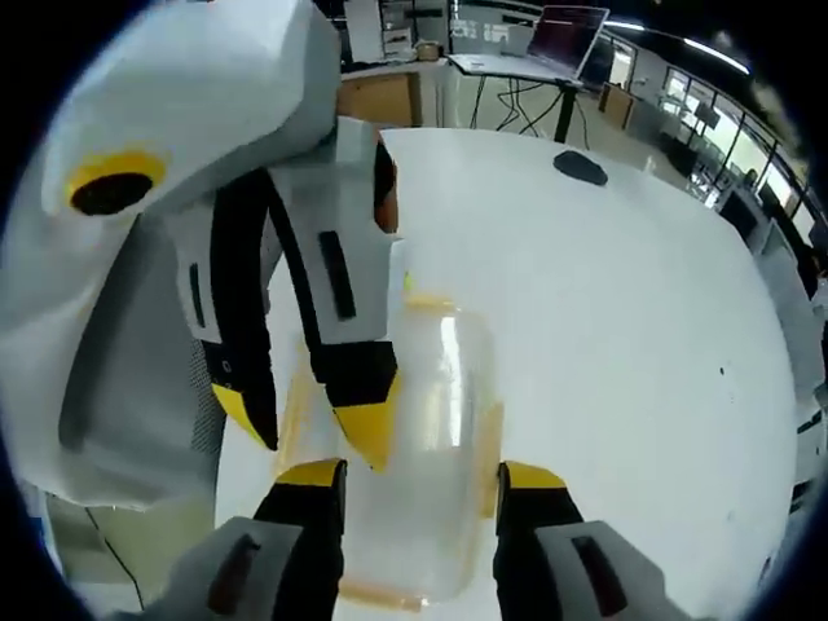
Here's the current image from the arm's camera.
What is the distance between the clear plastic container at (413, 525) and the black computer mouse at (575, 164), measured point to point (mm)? 536 mm
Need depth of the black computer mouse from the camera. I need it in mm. 342 mm
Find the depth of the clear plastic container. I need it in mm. 166 mm
